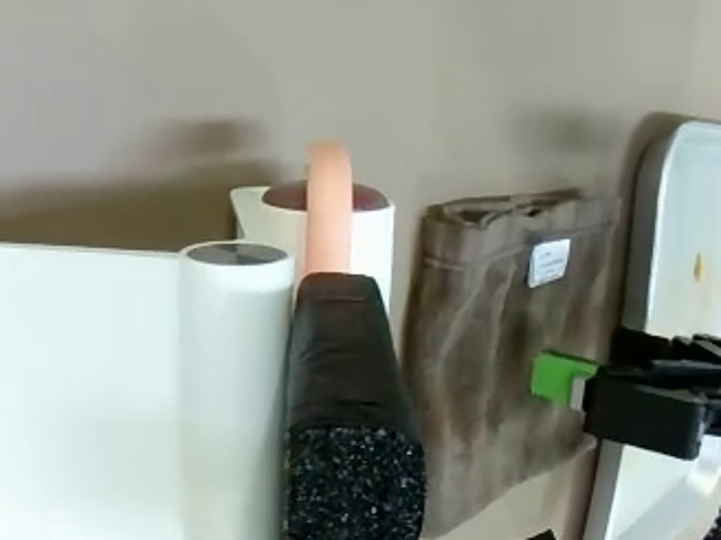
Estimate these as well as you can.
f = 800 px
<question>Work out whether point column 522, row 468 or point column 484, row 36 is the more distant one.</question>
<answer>point column 522, row 468</answer>
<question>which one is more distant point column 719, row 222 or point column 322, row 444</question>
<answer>point column 719, row 222</answer>
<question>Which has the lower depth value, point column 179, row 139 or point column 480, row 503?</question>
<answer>point column 179, row 139</answer>
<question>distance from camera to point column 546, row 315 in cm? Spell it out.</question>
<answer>forty-three centimetres</answer>
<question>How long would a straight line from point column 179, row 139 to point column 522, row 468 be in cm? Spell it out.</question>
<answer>twenty-nine centimetres</answer>
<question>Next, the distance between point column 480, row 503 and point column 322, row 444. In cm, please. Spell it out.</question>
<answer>thirty-three centimetres</answer>
